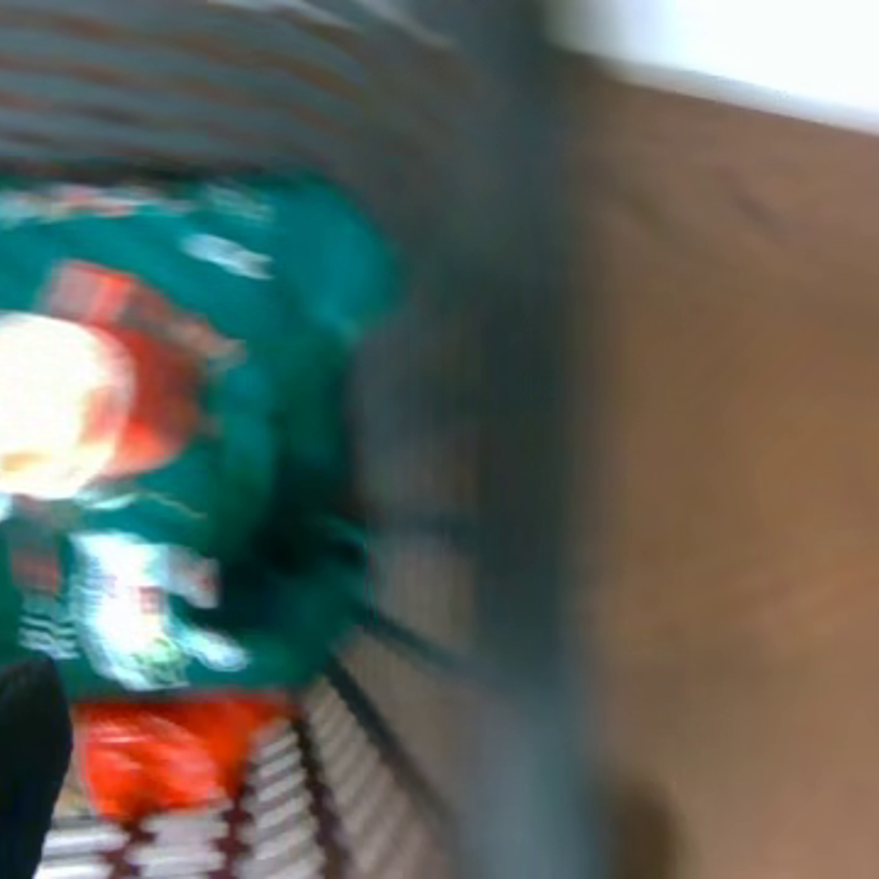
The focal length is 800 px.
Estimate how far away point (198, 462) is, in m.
0.237
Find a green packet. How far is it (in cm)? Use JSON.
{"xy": [84, 496], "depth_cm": 23.0}
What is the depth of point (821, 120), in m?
0.532
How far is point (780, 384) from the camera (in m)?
0.498
